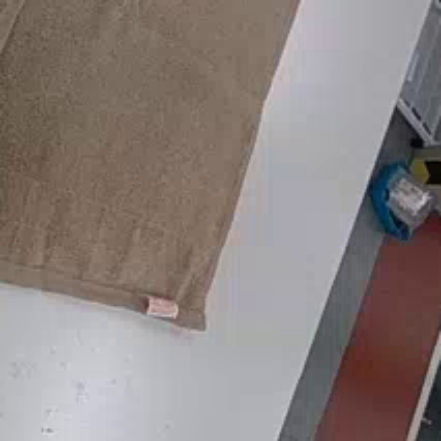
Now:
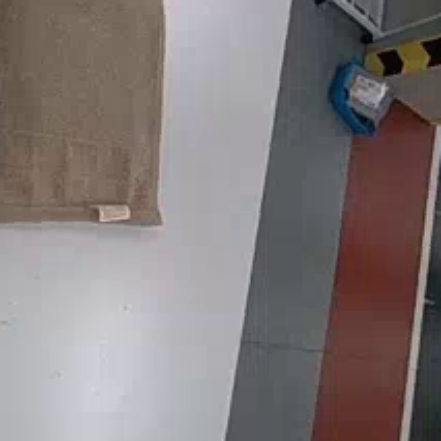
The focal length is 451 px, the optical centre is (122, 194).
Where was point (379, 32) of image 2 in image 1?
[432, 140]
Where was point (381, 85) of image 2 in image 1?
[424, 194]
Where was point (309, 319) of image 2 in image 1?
[303, 414]
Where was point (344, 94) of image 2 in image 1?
[385, 194]
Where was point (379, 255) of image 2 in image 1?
[386, 362]
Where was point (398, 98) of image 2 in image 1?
[437, 209]
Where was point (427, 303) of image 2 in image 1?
[424, 421]
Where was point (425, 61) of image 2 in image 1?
out of view
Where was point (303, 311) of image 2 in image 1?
[298, 404]
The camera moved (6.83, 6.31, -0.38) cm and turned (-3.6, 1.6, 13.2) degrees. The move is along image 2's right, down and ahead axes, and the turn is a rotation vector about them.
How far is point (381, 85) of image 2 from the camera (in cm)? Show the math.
Match in image 1: (424, 194)
Lens distortion: small
Without the rotation = (424, 194) rotated by (3.6, -1.6, -13.2) degrees = (397, 99)
Shift in x = 397 - 381 = 16 px
Pixels from centre = 397 - 122 = 275 px
Depth = (focal length * move right - pixels from centre * move ahead) / shift = (451 * 6.83 - 275 * (-0.38)) / 16 = (3080.33 - (-104.5)) / 16 = 3184.83 / 16 = 199.1 cm
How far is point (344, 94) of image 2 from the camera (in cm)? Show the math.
Match in image 1: (385, 194)
Lens distortion: small
Without the rotation = (385, 194) rotated by (3.6, -1.6, -13.2) degrees = (360, 108)
Shift in x = 360 - 344 = 16 px
Pixels from centre = 360 - 122 = 238 px
Depth = (focal length * move right - pixels from centre * move ahead) / shift = (451 * 6.83 - 238 * (-0.38)) / 16 = (3080.33 - (-90.44)) / 16 = 3170.77 / 16 = 198.2 cm
